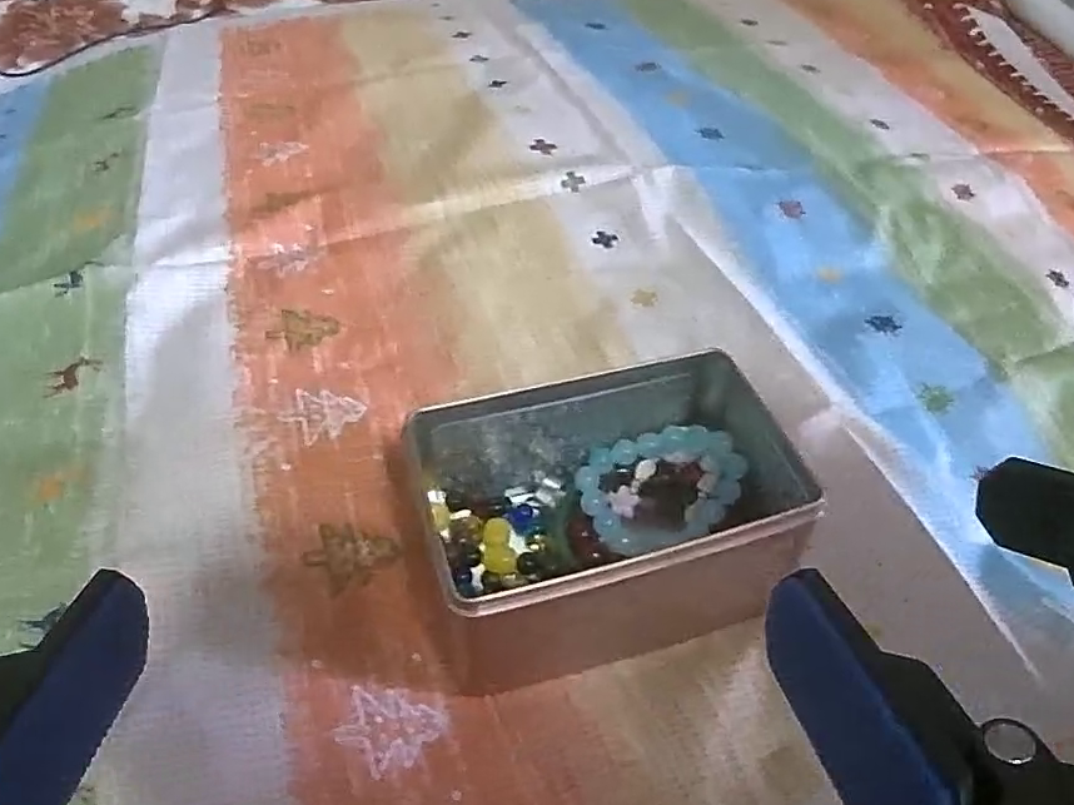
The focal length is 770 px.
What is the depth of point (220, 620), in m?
0.291
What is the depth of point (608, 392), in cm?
31.0
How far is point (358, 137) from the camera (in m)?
0.566
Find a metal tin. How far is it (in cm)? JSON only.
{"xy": [550, 627], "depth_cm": 24.8}
